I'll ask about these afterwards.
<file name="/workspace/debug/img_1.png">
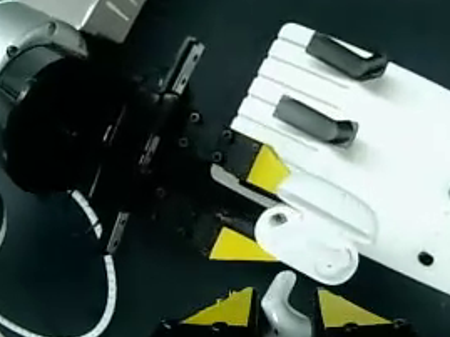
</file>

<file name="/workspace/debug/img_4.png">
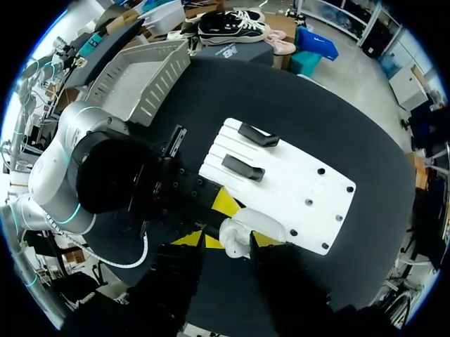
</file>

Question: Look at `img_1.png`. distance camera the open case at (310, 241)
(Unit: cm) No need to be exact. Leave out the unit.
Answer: 15

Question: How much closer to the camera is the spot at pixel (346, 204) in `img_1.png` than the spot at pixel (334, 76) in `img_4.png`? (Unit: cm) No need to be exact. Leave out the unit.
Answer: 82

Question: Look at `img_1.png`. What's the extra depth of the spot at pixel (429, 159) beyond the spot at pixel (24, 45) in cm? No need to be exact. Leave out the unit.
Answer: 6

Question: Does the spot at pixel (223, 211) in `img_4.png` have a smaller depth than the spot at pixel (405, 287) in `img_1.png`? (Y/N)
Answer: Y

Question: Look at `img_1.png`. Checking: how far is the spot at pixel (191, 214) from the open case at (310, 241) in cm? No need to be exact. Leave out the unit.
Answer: 6

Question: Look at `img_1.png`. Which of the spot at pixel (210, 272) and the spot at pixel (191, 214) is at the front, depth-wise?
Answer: spot at pixel (191, 214)

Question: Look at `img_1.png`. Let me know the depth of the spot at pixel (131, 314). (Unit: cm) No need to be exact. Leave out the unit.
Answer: 35

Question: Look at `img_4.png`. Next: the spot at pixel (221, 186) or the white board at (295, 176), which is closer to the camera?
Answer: spot at pixel (221, 186)

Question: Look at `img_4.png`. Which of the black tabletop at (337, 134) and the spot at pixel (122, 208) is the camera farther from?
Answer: black tabletop at (337, 134)

